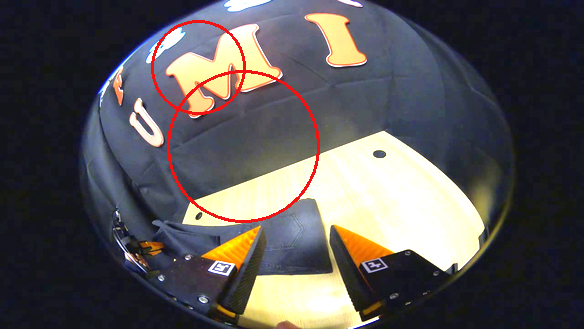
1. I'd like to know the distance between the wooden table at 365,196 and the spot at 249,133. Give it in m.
0.464 metres
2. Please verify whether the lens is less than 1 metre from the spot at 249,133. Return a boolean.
true
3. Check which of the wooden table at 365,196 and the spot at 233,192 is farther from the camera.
the spot at 233,192
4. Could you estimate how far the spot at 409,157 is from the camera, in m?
0.439 metres
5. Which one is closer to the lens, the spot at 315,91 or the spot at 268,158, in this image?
the spot at 315,91
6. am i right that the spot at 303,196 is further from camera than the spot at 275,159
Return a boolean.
false
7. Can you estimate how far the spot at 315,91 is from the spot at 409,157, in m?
0.450 metres
